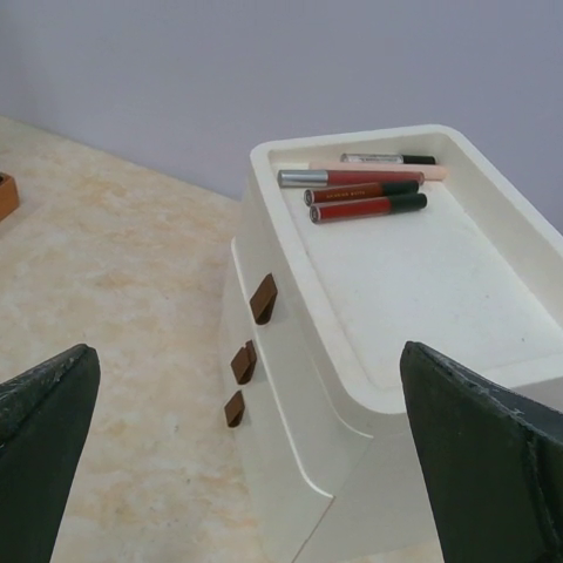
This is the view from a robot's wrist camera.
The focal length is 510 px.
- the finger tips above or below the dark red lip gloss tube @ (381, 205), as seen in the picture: below
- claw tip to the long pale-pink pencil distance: 0.369 m
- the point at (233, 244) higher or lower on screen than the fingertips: higher
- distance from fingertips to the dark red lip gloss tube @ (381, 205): 0.284 m
